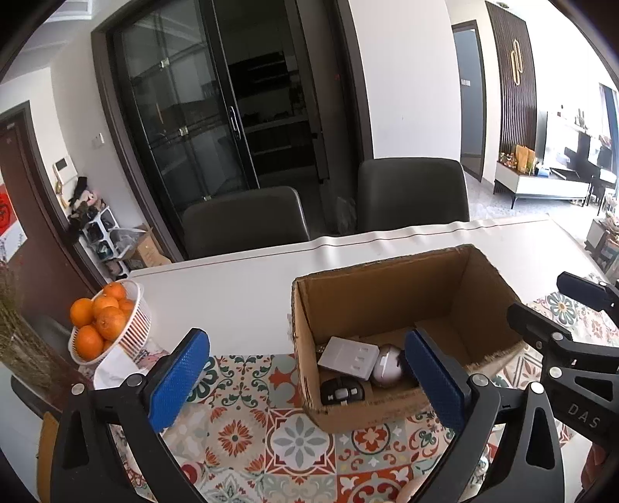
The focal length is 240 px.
[request] Tell me the distance from the camera to pixel <413, 426>. (Unit: m) Reply in plain English.
[reply] Maybe 0.233 m.
[request] which of pixel <491, 267> and pixel <263, 160> does the camera see from farther away
Reply in plain English.
[reply] It's pixel <263, 160>.
[request] Does pixel <445, 260> or pixel <253, 126> sit farther from the camera? Reply in plain English.
[reply] Pixel <253, 126>, by depth.
[request] How distant is pixel <445, 260> from pixel <491, 267>? (Unit: m) Reply in plain English.
[reply] Best guess: 0.062 m.
